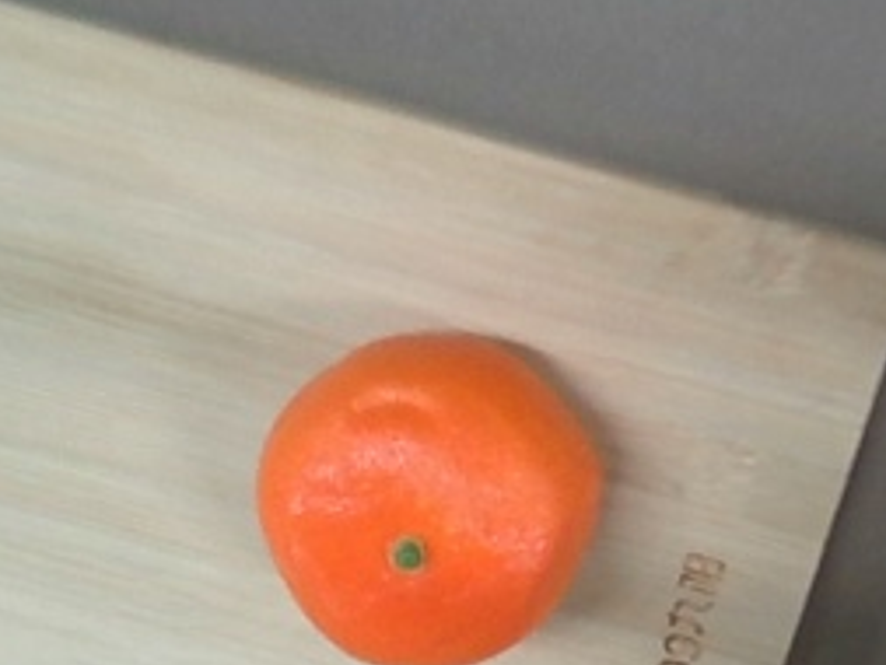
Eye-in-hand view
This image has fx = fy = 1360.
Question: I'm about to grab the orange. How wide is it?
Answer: roughly 0.072 meters

